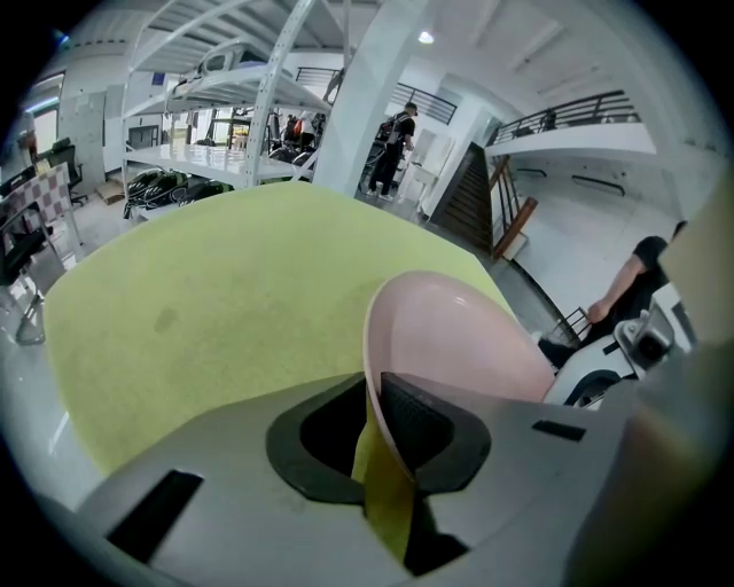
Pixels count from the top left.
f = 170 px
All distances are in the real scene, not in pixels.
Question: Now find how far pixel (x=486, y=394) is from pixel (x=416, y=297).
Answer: 13.0 centimetres.

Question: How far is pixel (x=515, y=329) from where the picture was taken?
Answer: 18.6 centimetres.

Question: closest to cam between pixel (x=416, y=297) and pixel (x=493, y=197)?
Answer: Pixel (x=416, y=297).

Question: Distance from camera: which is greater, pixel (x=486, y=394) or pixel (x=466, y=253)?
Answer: Pixel (x=466, y=253).

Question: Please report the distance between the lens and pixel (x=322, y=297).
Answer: 17.4 centimetres.

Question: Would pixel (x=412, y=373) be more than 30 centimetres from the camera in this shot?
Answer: No.

